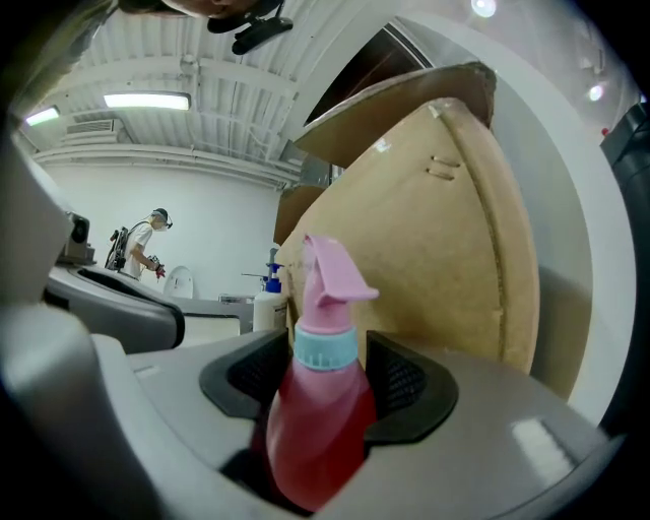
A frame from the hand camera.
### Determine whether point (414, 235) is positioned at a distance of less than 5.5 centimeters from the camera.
no

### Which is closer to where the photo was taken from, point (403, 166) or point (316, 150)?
point (403, 166)

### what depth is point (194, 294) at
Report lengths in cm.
Estimated at 173.3 centimeters.

